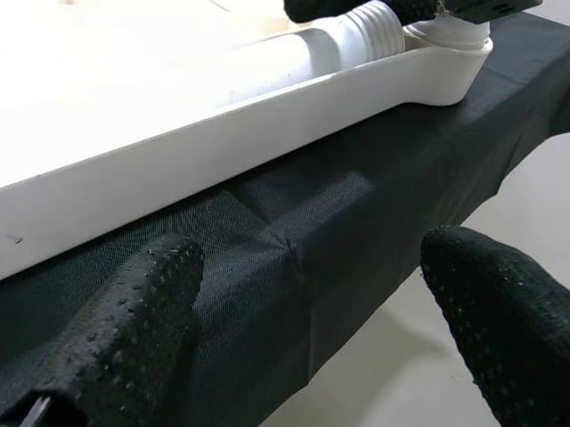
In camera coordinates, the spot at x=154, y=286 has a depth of 71 mm.
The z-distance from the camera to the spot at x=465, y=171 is 247 mm.
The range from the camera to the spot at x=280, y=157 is 193 mm.
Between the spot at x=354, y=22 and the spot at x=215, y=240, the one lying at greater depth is the spot at x=354, y=22.
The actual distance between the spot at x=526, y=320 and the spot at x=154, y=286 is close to 69 mm.
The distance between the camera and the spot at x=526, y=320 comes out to 64 mm.
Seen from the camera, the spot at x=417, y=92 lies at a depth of 239 mm.
